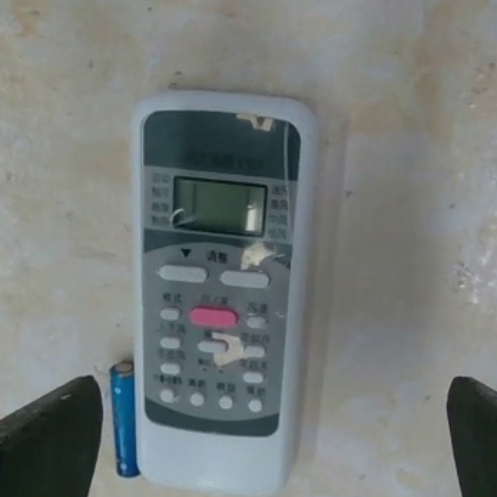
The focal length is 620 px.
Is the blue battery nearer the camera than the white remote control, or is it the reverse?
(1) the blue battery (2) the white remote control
(2) the white remote control
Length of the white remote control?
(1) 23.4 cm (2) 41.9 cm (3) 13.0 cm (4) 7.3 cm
(3) 13.0 cm
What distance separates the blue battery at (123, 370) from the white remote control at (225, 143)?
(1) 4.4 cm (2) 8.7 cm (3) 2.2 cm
(2) 8.7 cm
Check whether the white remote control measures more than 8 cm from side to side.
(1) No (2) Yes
(1) No
